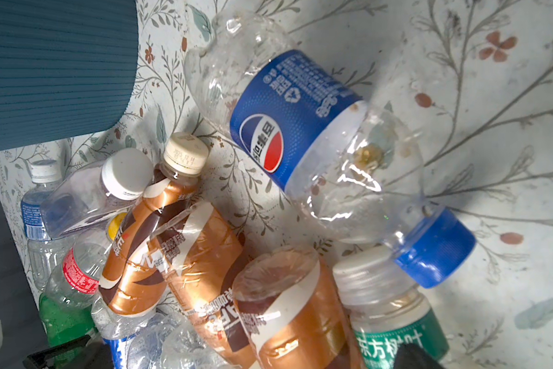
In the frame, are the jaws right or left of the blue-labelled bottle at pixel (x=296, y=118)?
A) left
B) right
A) left

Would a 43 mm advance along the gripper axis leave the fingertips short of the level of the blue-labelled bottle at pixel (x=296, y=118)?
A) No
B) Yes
B) Yes

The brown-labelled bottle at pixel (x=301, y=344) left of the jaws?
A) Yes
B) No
B) No

